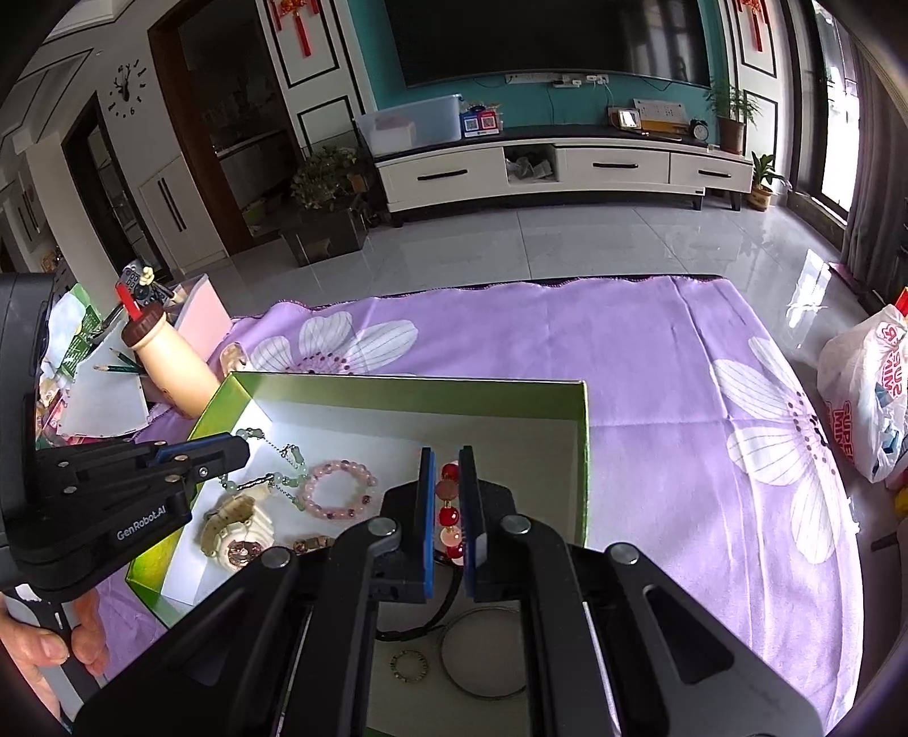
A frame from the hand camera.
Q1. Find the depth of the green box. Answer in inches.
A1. 9 inches

